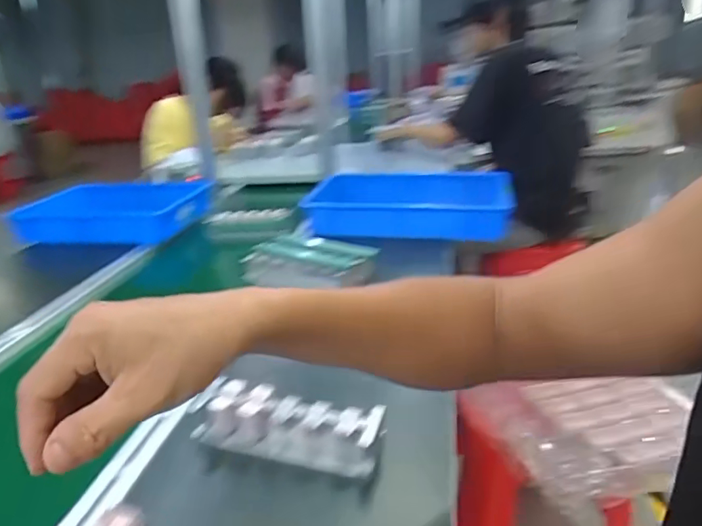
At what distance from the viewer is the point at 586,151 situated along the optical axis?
2052 mm

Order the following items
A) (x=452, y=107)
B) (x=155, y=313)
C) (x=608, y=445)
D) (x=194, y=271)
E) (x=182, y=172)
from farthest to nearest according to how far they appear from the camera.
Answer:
1. (x=452, y=107)
2. (x=182, y=172)
3. (x=194, y=271)
4. (x=608, y=445)
5. (x=155, y=313)

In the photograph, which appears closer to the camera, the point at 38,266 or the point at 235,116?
the point at 38,266

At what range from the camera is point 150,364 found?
256 mm

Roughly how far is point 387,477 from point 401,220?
62.7 cm

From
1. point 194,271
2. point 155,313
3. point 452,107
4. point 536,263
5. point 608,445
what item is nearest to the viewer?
point 155,313

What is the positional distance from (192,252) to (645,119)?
1988 mm

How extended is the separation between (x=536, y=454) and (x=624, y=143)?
5.556 feet

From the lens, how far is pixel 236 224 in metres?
1.162

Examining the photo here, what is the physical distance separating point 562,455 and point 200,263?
2.772ft

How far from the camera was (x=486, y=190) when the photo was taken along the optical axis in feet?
4.090

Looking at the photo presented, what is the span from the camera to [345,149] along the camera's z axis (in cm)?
189.5

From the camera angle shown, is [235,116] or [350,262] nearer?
[350,262]

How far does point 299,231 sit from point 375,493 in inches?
31.37

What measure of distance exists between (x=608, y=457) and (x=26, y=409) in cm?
84.2

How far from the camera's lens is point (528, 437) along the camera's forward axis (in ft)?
2.815

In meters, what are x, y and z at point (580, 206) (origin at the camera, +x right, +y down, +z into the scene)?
(0.696, -0.171, 1.581)

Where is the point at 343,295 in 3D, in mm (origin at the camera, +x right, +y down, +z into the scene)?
(-5, 21, 327)

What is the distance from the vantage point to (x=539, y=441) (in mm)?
852

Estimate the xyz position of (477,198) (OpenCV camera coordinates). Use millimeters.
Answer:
(308, -159, 1252)

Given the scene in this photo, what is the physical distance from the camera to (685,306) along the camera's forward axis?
10.31 inches

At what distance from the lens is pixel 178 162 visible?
58.90 inches
